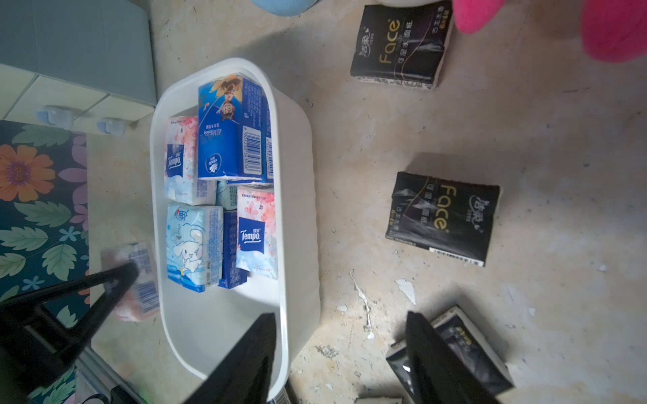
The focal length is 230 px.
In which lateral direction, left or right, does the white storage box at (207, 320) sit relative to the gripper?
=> left
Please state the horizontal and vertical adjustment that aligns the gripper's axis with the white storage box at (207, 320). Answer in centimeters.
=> left 13 cm / down 13 cm
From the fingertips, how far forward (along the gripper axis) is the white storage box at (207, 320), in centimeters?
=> approximately 10 cm
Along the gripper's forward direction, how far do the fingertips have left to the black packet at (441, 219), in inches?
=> approximately 2 in
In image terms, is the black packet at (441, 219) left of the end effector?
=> no
